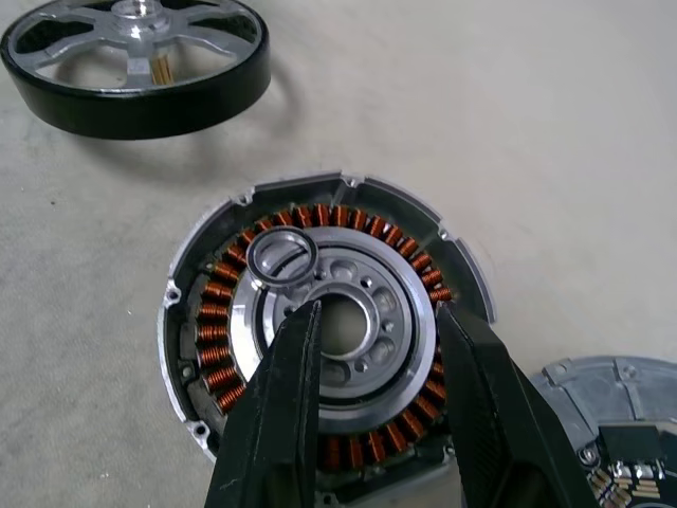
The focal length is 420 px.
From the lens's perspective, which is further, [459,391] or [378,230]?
[378,230]

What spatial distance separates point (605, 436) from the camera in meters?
0.109

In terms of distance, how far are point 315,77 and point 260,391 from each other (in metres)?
0.149

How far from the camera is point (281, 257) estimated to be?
0.394ft

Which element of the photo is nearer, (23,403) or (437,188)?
(23,403)

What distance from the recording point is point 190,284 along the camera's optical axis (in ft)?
0.383

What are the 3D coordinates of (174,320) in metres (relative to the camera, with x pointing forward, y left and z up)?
(0.109, 0.041, -0.018)

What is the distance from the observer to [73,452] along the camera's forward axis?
0.341 ft

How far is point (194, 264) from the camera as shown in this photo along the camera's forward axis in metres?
0.117

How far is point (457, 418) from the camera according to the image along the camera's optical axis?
0.263ft

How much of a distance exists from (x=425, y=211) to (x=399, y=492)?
0.258ft

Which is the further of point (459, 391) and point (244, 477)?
point (459, 391)

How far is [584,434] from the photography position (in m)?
0.109

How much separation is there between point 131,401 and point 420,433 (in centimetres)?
7.7

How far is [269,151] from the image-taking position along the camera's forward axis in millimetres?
159

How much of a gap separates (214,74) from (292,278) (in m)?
0.070

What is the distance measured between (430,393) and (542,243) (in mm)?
82

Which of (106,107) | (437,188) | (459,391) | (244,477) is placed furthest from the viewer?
(437,188)

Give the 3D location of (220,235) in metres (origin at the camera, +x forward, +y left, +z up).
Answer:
(0.123, 0.033, 0.005)

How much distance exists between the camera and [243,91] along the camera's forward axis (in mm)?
140

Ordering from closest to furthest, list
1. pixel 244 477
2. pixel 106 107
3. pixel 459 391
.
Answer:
pixel 244 477 < pixel 459 391 < pixel 106 107

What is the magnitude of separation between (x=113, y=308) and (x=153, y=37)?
0.091 metres

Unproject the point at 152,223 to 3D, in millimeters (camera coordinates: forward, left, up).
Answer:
(137, 59, 9)
